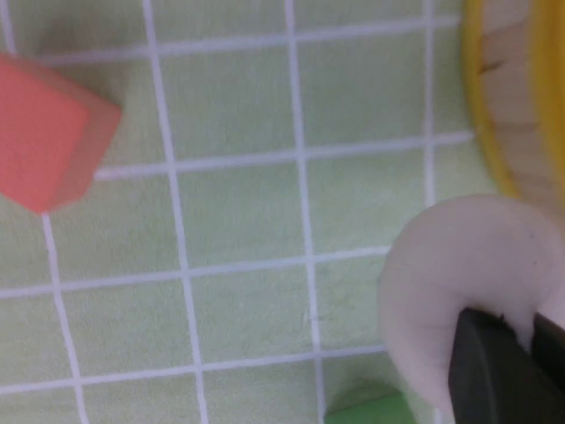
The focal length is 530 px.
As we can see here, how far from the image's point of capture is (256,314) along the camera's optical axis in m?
0.210

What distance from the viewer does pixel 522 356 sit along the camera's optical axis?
0.295 ft

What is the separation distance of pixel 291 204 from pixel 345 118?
0.037 metres

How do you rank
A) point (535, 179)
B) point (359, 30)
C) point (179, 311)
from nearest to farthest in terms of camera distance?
point (535, 179) < point (359, 30) < point (179, 311)

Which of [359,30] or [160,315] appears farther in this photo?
[160,315]

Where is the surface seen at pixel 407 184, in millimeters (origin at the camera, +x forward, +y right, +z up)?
(201, 47, 11)

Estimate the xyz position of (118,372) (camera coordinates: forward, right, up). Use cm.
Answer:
(21.3, -6.6, -6.4)

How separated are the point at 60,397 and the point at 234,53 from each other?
15.1 cm

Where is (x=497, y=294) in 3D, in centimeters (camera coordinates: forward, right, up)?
(10.5, 4.3, -1.6)

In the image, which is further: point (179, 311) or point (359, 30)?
point (179, 311)

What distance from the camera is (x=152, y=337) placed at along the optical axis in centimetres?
21.1

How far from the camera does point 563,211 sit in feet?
0.522

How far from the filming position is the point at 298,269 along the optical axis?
0.679 feet

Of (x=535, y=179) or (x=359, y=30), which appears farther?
(x=359, y=30)

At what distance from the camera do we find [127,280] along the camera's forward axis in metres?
0.206

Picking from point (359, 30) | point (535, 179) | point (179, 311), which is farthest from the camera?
point (179, 311)

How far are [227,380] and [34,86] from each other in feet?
0.426

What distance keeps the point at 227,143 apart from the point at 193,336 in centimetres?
7.8

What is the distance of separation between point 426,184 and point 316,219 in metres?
0.044

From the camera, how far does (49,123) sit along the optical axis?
158 mm

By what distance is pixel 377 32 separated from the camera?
18.9cm

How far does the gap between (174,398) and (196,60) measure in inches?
5.22

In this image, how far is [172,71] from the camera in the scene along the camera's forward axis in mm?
190
